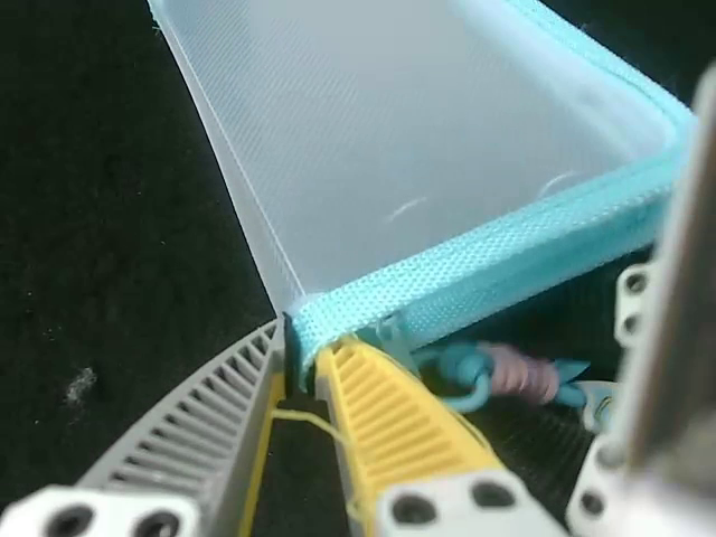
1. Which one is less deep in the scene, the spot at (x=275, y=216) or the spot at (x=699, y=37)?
That would be the spot at (x=275, y=216).
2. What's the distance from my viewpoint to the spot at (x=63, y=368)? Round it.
That's 7 inches.
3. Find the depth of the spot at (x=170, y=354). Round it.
Roughly 7 inches.
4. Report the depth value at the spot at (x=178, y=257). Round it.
Its depth is about 7 inches.
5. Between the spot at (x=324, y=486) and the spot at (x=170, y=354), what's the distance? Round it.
Around 3 inches.
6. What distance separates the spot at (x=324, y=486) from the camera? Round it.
Maybe 6 inches.
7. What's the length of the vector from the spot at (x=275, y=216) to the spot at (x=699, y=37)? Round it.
Approximately 9 inches.
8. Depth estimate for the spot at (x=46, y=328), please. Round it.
Close to 7 inches.
